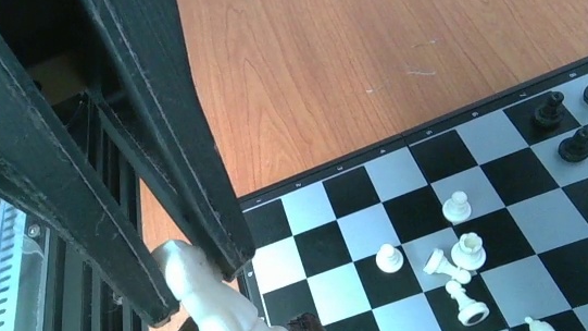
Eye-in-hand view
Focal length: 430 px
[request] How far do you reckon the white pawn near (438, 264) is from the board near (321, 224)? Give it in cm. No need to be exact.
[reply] about 8 cm
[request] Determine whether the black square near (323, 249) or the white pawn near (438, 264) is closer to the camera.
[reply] the white pawn
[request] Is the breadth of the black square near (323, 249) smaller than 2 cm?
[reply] nope
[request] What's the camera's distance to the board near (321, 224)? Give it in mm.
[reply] about 290 mm
